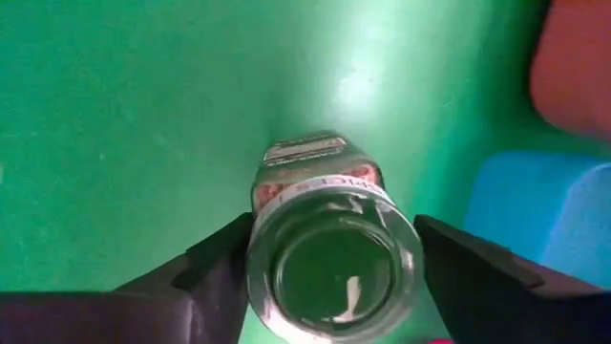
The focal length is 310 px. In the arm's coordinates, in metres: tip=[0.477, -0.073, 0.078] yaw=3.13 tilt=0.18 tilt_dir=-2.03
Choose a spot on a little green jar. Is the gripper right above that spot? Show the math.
Little green jar: pixel (332, 258)
Going straight down, the gripper lands at: (339, 226)
Error right in the image: about -0.007 m
Error up in the image: about 0.004 m
Image right, in the arm's axes = (cos(yaw), sin(yaw)) = (cos(3.13), sin(3.13)) = (-1.000, 0.012)
Image up, in the arm's axes = (-sin(yaw), cos(yaw)) = (-0.012, -1.000)
Move = error right * image right + error up * image up = -0.007 * (-1.000, 0.012) + 0.004 * (-0.012, -1.000) = (0.007, -0.004) m
Target = tip + move = (0.477, -0.073) + (0.007, -0.004) = (0.484, -0.077) m
Length of the move = sqrt(0.007^2 + (-0.004)^2) = 0.008 m
Lined up (within 0.02 m)? 0.008 < 0.02, so yes
